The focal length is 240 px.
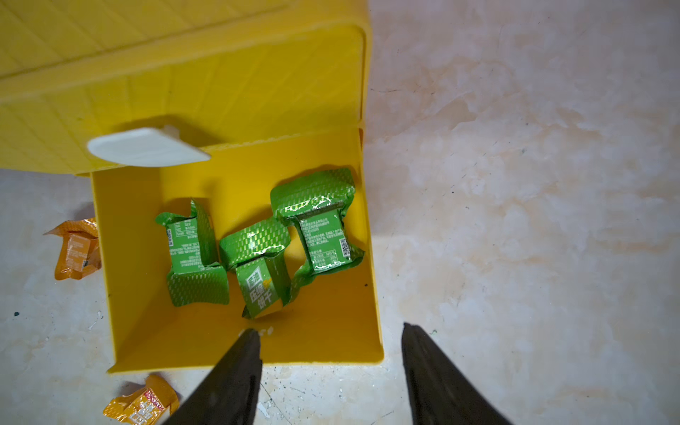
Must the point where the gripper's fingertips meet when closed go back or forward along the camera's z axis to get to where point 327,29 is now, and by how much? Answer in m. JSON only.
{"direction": "back", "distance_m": 0.036}

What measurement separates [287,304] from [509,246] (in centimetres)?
24.2

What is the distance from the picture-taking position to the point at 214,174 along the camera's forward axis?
8.30 inches

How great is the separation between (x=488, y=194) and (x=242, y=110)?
0.882 ft

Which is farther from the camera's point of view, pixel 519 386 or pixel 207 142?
pixel 519 386

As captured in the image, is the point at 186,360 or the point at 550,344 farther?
the point at 550,344

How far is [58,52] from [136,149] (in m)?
0.033

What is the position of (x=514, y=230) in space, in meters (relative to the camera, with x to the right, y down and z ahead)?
(0.199, 0.026, 0.259)

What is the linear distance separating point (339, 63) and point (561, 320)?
34.1cm

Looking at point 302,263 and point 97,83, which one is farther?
point 302,263

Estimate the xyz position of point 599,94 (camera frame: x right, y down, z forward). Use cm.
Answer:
(28.2, -10.8, 25.1)

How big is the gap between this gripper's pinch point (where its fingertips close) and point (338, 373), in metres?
0.228

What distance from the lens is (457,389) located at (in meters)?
0.065

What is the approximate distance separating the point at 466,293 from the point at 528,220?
99 mm

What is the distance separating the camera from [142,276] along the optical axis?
0.190m

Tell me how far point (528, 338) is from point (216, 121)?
0.348 metres

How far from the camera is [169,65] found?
65mm

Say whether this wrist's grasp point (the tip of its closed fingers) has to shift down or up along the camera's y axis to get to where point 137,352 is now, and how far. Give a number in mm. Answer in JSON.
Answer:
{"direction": "down", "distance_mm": 49}

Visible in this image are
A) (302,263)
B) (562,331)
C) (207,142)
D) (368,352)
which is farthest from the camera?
(562,331)

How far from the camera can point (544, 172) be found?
256mm

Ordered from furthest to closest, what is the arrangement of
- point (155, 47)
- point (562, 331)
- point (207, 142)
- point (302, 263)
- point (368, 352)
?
point (562, 331) → point (302, 263) → point (368, 352) → point (207, 142) → point (155, 47)

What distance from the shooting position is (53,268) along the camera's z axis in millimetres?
326

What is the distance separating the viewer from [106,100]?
77 millimetres

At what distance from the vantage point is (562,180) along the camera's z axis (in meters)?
0.254

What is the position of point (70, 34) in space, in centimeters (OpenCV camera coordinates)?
(-7.8, -4.8, 7.1)

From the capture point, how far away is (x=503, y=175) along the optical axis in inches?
10.26

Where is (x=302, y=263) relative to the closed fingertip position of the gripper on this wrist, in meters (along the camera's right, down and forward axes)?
(-0.026, -0.004, 0.110)
